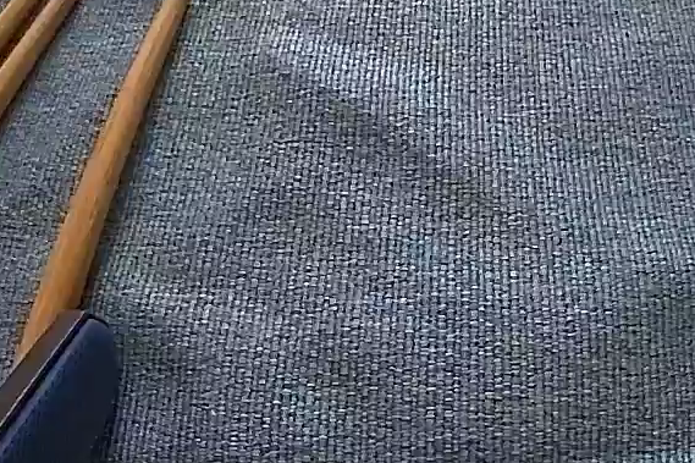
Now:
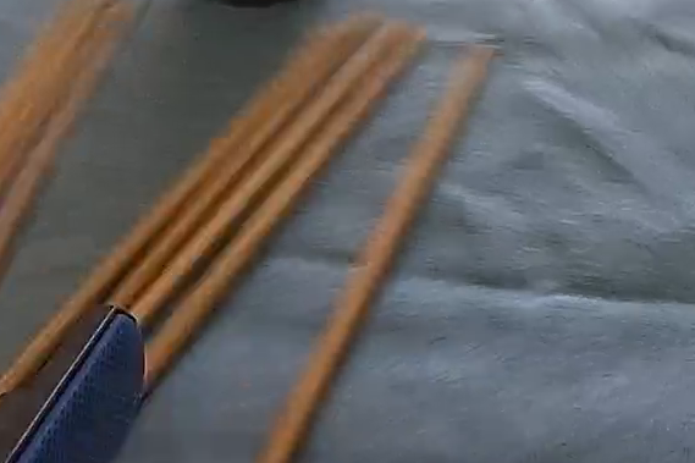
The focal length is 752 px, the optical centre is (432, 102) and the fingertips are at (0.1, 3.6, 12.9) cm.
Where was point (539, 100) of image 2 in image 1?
[284, 69]
